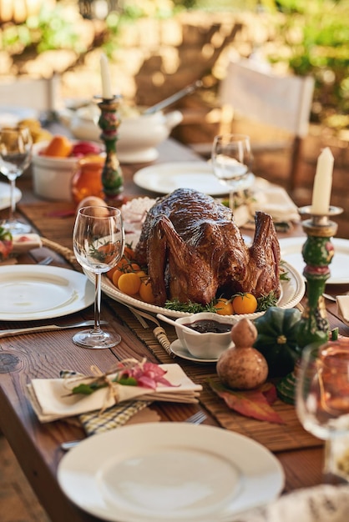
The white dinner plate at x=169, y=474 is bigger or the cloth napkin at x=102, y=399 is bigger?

white dinner plate

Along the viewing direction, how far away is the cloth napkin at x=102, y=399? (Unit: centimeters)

157

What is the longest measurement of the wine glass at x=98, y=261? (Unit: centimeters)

20

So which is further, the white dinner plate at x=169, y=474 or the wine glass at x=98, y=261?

wine glass

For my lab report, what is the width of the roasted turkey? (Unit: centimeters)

22

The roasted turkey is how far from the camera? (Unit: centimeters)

184

